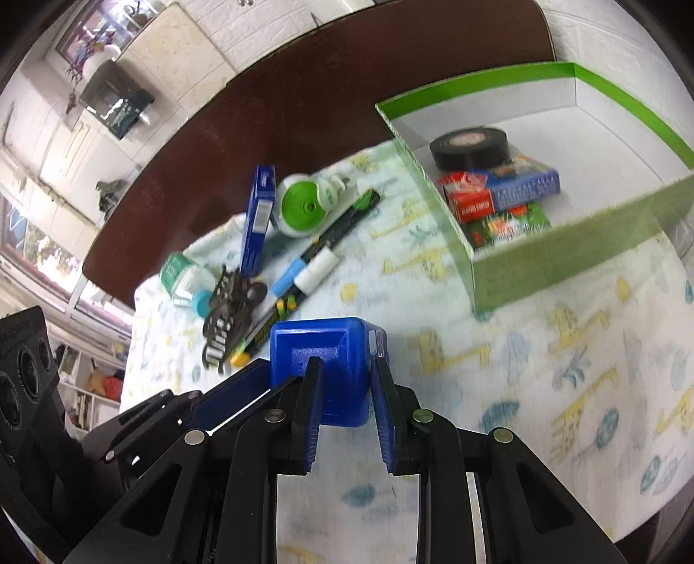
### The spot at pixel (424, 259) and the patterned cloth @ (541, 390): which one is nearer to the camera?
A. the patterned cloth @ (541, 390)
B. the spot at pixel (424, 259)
A.

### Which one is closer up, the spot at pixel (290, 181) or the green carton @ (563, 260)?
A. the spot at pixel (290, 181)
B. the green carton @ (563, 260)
B.

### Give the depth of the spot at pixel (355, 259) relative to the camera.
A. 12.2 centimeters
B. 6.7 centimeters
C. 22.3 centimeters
C.

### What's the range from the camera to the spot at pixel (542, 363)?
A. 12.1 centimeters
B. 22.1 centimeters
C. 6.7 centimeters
A.

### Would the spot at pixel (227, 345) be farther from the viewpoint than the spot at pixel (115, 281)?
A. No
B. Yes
A.

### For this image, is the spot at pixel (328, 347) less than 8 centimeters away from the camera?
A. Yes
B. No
B.

